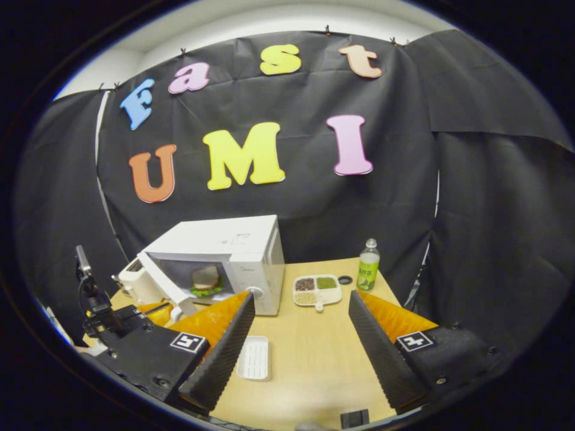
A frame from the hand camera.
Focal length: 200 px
Query: Which object lies further away from the lens, the point at (299, 255) or the point at (215, 148)?
Result: The point at (299, 255).
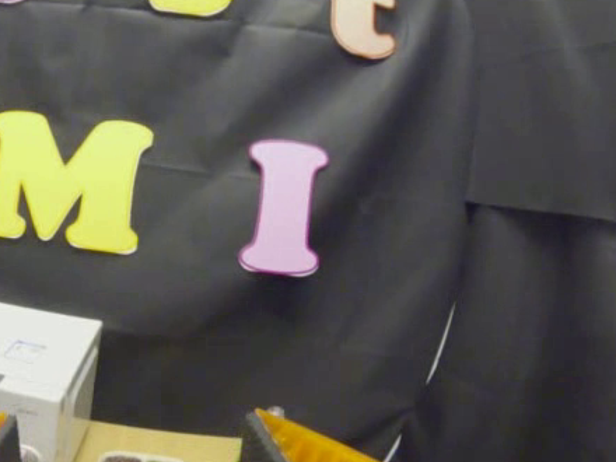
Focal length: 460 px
Query: Which object lies further away from the lens, the point at (426, 241) or the point at (181, 45)?
Result: The point at (426, 241).
